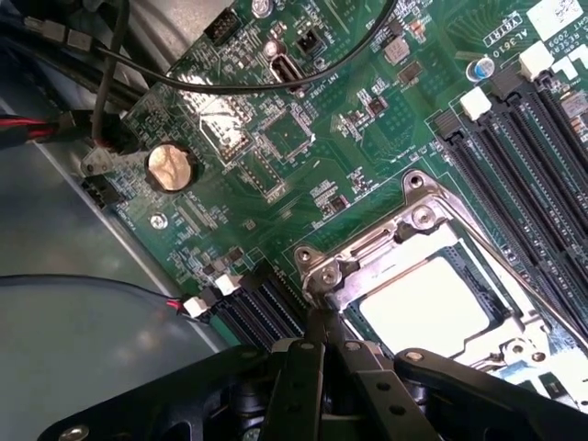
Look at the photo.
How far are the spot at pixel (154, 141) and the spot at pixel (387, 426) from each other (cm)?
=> Around 14 cm, point to point.
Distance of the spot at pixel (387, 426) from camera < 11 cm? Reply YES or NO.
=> YES
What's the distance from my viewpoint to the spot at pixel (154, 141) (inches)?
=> Somewhere near 6 in.
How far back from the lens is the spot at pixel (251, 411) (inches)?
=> The depth is 4 in.
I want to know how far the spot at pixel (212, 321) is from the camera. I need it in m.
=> Maybe 0.18 m.
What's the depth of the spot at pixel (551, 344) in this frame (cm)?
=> That's 15 cm.
